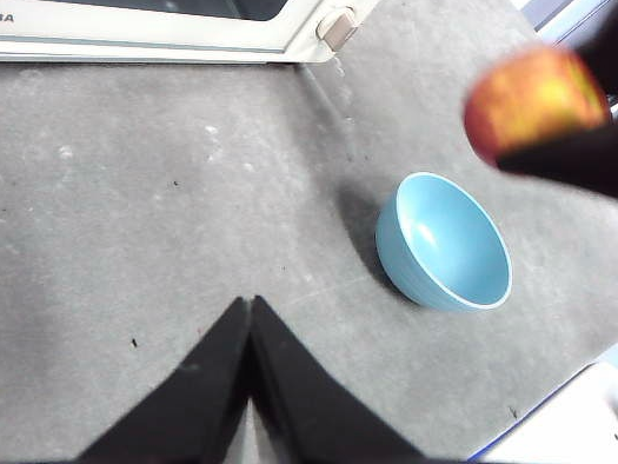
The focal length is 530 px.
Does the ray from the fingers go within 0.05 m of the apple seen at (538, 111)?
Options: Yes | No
No

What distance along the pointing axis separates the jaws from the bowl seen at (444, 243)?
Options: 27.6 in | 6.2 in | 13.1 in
13.1 in

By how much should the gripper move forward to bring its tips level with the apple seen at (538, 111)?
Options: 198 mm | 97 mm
97 mm

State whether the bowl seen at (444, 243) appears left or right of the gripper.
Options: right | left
right

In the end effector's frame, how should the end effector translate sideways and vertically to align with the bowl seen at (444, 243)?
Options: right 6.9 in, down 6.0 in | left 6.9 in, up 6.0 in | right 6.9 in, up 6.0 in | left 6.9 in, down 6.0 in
right 6.9 in, down 6.0 in

